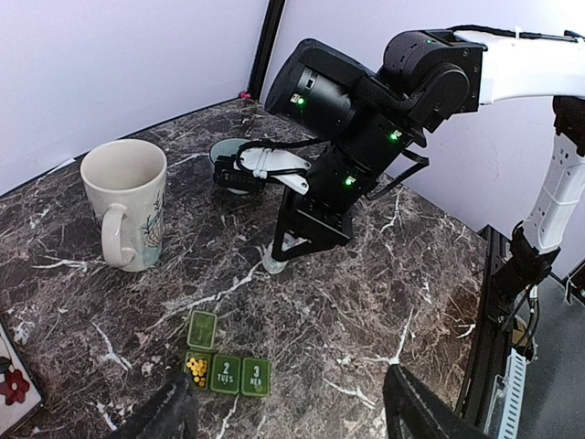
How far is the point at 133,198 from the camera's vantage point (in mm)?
270

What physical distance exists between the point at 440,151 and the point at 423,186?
0.101m

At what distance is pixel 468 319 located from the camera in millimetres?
431

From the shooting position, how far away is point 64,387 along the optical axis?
0.232m

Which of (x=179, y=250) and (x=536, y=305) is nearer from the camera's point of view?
(x=179, y=250)

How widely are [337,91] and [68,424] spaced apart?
15.17 inches

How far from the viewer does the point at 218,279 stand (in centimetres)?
38.2

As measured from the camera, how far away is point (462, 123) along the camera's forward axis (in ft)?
1.964

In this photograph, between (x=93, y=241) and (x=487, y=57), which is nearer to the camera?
(x=487, y=57)

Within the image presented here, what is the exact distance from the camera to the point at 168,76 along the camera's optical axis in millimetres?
582

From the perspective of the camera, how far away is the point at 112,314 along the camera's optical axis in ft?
1.012

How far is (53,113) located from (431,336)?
27.09 inches

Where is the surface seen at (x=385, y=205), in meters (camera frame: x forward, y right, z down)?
(0.592, 0.196, -0.030)

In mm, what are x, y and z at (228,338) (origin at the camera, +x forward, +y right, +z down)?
(330, -62, 132)

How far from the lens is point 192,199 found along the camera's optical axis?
1.549 ft

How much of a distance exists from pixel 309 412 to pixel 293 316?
4.72 inches

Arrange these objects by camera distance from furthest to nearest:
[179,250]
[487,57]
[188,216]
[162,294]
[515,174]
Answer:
[515,174] → [188,216] → [179,250] → [162,294] → [487,57]

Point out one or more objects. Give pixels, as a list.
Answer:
- thin black cable (530, 34)
